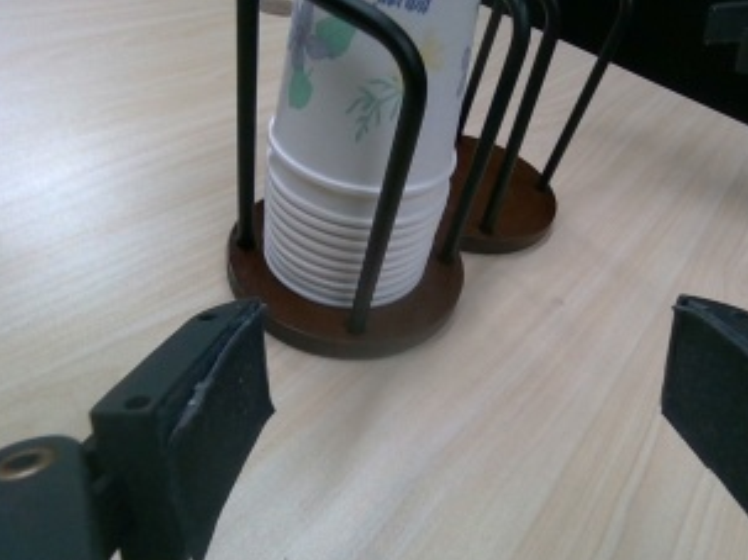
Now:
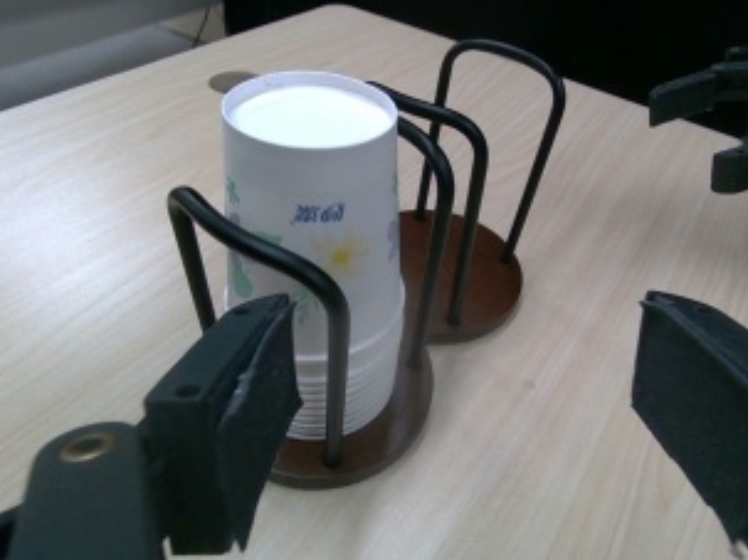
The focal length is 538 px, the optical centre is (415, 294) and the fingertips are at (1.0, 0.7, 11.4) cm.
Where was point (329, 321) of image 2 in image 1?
[398, 131]
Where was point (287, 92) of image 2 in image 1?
out of view
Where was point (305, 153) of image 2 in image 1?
out of view
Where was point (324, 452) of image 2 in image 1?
[349, 319]
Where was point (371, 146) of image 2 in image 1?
out of view
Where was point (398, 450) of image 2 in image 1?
[422, 334]
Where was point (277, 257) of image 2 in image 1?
[371, 16]
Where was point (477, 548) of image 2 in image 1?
[500, 436]
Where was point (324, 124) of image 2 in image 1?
out of view
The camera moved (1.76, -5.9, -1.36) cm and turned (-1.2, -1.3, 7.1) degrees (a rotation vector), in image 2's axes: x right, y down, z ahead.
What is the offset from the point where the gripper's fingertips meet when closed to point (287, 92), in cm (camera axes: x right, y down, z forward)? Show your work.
Same point in image 1: out of view, so can't triangulate
Depth by eye ≈ 17.4 cm
Right of the camera = (x - centre x) × depth / focal length = (287 - 415) × 17.4 / 538 = -4.1 cm
Down from the camera = (y - centre y) × depth / focal length = (92 - 294) × 17.4 / 538 = -6.5 cm
From the fingertips = (right, down, depth) - fingertips = (-4.1, -6.5, 17.4) - (1.0, 0.7, 11.4) = (-5.1, -7.2, 6.0) cm
Between the fingers? no
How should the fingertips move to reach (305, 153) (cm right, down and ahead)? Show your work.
Same point in image 1: out of view, so can't triangulate
Depth by eye ≈ 14.9 cm
Right of the camera = (x - centre x) × depth / focal length = (305 - 415) × 14.9 / 538 = -3.0 cm
Down from the camera = (y - centre y) × depth / focal length = (153 - 294) × 14.9 / 538 = -3.9 cm
From the fingertips = (right, down, depth) - fingertips = (-3.0, -3.9, 14.9) - (1.0, 0.7, 11.4) = (-4.0, -4.6, 3.5) cm
Between the fingers? no
